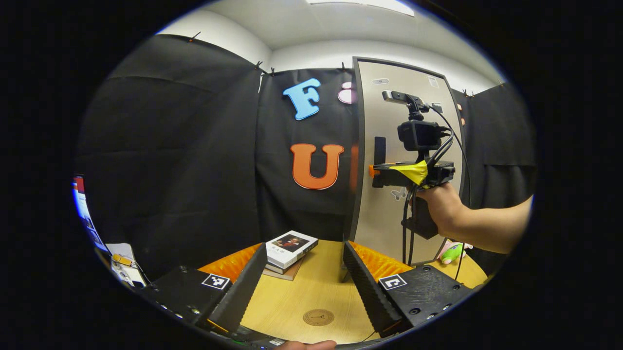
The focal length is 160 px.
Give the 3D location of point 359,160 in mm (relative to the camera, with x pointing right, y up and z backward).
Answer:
(130, 51, -391)

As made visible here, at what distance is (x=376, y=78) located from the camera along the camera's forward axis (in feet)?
1.196

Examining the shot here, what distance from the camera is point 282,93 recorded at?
0.907 m

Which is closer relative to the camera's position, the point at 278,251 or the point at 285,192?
the point at 278,251

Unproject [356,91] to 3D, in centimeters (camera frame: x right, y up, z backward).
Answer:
(14.1, 30.0, -39.3)

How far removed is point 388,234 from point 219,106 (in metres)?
0.977

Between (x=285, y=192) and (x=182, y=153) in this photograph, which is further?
(x=285, y=192)

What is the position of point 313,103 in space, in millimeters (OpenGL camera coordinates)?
(21, 534, -885)

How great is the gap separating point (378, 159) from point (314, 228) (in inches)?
27.11

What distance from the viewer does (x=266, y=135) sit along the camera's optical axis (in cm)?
92.2

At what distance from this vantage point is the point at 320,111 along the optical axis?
883 mm

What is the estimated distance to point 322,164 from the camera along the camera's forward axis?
88.0cm

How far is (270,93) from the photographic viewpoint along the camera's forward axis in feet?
2.974

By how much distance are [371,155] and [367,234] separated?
265mm

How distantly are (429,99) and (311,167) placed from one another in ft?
2.345

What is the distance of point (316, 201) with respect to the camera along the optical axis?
892 mm

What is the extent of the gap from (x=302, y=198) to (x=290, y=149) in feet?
1.116

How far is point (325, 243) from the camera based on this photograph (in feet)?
2.700

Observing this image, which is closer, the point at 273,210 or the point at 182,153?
the point at 182,153

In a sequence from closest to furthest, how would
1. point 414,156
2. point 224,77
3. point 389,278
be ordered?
1. point 389,278
2. point 414,156
3. point 224,77

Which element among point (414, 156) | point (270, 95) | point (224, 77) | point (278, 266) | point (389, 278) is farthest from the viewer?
point (270, 95)

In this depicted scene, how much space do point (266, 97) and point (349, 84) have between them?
56.9 cm

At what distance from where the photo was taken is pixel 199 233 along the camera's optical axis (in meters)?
0.589
